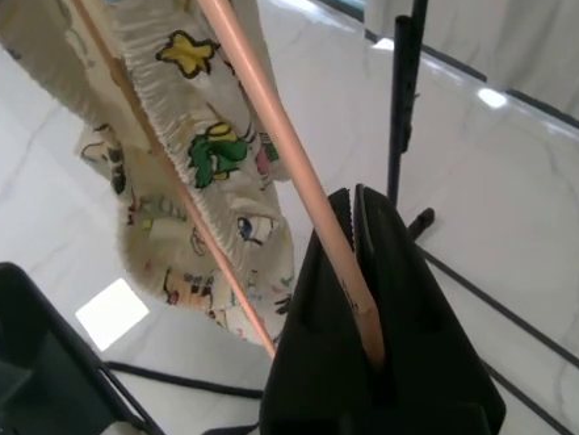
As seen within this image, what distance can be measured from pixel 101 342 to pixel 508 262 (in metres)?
1.141

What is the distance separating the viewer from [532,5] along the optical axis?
1.227m

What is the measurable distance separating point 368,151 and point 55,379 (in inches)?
47.96

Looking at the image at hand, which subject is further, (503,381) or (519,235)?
(519,235)

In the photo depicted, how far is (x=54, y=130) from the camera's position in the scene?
1.617 metres

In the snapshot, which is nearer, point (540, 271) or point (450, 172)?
point (540, 271)

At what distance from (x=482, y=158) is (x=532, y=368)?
0.661 m

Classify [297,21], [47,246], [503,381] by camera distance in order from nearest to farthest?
[503,381] < [47,246] < [297,21]

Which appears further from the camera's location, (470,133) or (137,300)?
(470,133)

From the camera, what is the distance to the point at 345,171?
1398 millimetres

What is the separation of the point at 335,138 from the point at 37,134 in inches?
43.25

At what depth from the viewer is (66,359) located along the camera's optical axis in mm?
365

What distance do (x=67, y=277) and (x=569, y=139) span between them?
1.629 metres

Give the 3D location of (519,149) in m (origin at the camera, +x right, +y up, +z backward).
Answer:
(0.754, 0.224, -1.337)

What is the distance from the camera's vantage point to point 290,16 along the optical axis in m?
1.857

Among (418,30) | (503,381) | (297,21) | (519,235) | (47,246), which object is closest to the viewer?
(418,30)

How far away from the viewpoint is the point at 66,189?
4.804 feet

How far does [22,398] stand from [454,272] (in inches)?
41.18

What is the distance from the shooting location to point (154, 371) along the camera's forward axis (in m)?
1.120

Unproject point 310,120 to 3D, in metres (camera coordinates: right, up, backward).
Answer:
(0.078, 0.353, -1.537)

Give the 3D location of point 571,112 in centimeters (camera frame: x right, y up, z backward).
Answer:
(93.6, 34.8, -133.3)

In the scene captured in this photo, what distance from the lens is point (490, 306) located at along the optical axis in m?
1.095

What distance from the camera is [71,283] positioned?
1.281 m
